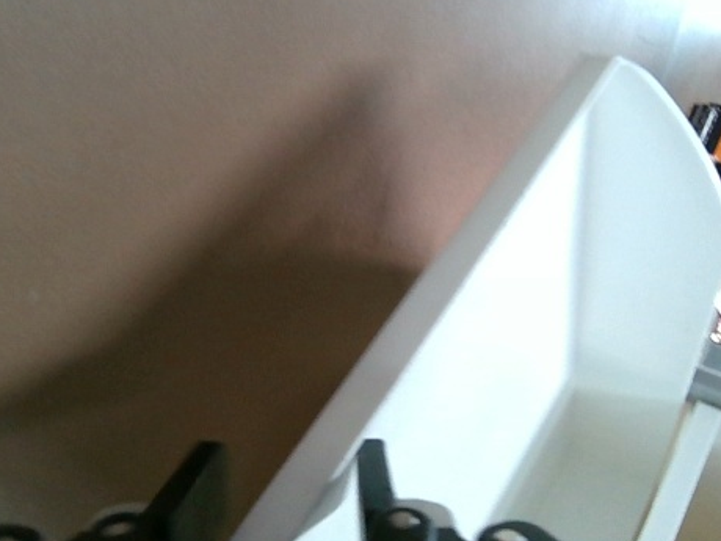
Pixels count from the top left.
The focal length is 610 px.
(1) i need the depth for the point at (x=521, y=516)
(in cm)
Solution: 32.8 centimeters.
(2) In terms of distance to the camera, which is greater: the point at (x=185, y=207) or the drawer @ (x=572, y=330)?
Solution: The drawer @ (x=572, y=330).
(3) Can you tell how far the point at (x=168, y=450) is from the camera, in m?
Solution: 0.229 meters.
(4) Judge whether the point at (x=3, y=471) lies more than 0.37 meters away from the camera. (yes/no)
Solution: No.
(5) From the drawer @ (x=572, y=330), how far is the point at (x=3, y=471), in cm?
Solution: 27.5 centimeters.
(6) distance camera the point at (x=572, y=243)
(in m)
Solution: 0.288 meters.
